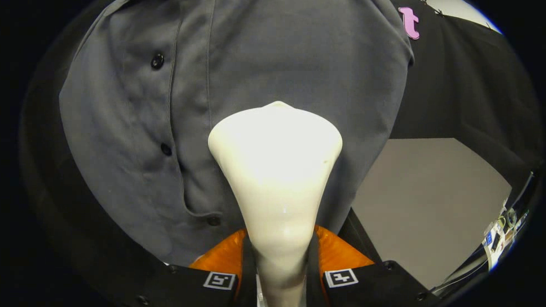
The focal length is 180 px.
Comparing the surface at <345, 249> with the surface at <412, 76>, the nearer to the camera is the surface at <345, 249>.
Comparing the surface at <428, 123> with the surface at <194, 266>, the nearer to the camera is the surface at <194, 266>.
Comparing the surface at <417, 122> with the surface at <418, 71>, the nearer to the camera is the surface at <418, 71>.
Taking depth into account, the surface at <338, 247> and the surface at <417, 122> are 137.8 cm apart.
